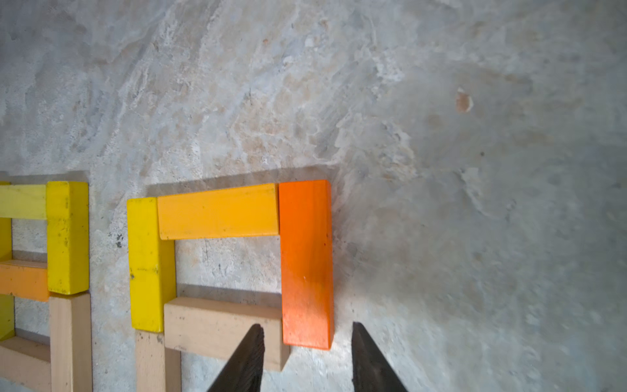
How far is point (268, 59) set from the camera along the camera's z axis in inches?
5.89

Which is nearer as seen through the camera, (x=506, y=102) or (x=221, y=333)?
(x=506, y=102)

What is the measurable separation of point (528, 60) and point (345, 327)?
0.542 ft

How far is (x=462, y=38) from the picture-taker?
0.385 feet

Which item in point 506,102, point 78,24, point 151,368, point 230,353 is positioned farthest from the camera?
point 78,24

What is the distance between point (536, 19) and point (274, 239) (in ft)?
0.577

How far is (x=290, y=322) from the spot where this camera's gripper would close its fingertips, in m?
0.038

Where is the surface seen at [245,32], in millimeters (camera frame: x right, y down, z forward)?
(-41, -115, 155)

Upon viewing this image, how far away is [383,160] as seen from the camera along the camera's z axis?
13.0 centimetres

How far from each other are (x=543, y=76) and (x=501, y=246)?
0.081 m

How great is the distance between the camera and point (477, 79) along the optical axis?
0.116 metres

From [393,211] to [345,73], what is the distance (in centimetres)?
8.3

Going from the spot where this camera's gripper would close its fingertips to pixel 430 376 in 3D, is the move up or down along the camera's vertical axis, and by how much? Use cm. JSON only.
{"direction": "down", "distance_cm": 3.8}

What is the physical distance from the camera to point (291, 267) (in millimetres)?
130

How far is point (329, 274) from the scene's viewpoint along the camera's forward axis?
0.414 feet

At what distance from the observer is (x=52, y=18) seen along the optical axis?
0.215 metres

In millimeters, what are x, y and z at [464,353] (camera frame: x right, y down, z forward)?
(87, 73, 119)

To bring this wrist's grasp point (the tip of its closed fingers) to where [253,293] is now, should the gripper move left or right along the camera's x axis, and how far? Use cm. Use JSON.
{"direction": "left", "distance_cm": 3.6}

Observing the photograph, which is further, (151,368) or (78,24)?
(78,24)

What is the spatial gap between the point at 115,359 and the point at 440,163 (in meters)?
0.295

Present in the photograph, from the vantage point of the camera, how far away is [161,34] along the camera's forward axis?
0.578 feet

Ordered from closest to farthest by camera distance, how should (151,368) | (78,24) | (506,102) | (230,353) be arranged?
(506,102) < (230,353) < (151,368) < (78,24)

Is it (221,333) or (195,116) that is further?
(195,116)

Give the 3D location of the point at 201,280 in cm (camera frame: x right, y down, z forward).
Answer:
(-7.7, 5.1, 16.6)

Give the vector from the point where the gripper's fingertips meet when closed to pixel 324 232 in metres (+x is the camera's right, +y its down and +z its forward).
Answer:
(0.011, -0.037, 0.029)

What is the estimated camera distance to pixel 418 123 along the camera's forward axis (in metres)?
0.124
